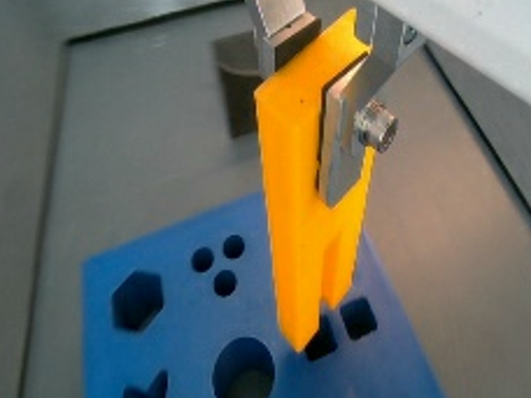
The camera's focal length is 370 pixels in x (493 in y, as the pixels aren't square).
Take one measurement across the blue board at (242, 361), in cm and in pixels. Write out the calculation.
Physical size ≈ 24.2 cm
Opposite edges: (85, 361), (425, 361)
Size in the image = 425 − 85 = 340 px
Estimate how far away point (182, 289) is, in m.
0.286
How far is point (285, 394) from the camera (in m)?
0.247
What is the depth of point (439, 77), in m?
0.474
